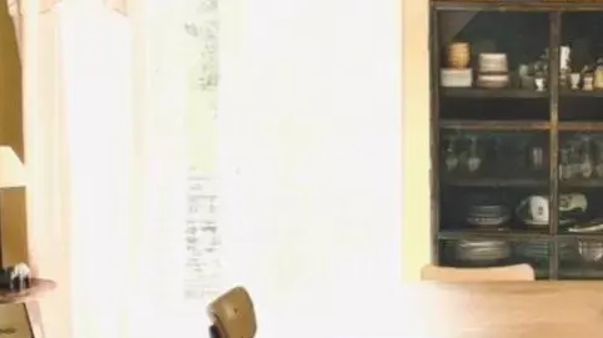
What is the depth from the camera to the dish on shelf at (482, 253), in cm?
453.5
